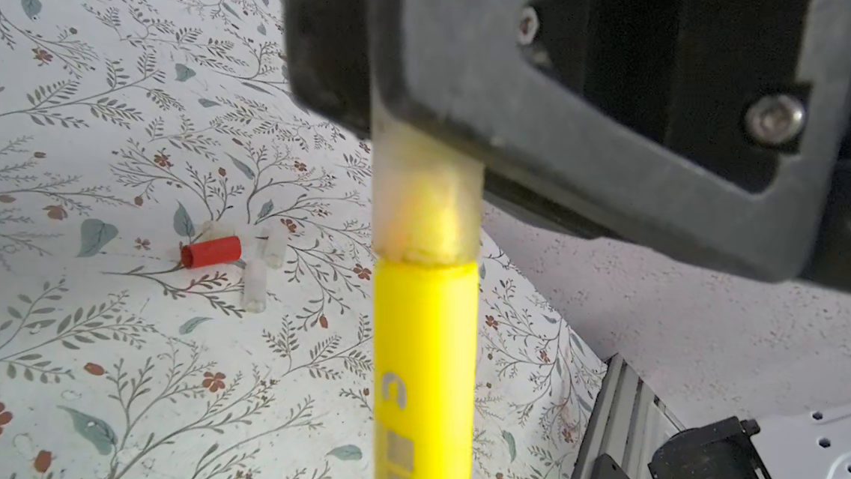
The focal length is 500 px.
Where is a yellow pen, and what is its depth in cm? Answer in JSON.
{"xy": [424, 178], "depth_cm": 6.0}
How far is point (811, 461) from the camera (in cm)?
32.1
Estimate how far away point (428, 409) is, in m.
0.071
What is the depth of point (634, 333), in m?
0.678
